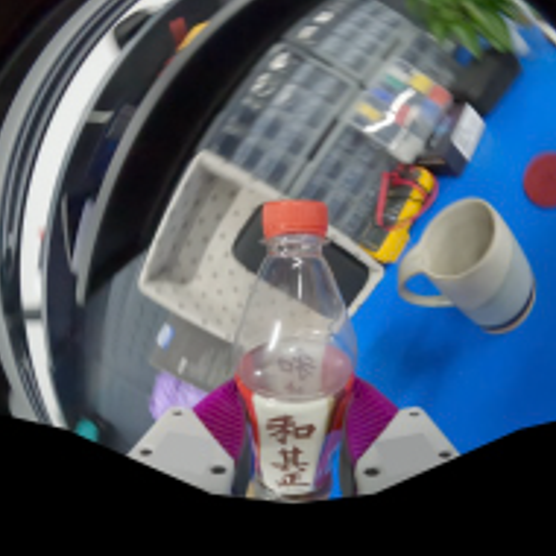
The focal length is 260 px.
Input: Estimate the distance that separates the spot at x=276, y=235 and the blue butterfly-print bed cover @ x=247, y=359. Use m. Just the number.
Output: not in this picture
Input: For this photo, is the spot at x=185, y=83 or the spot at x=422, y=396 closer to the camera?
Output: spot at x=422, y=396
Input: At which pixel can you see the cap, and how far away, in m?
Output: x=297, y=223, 0.102m
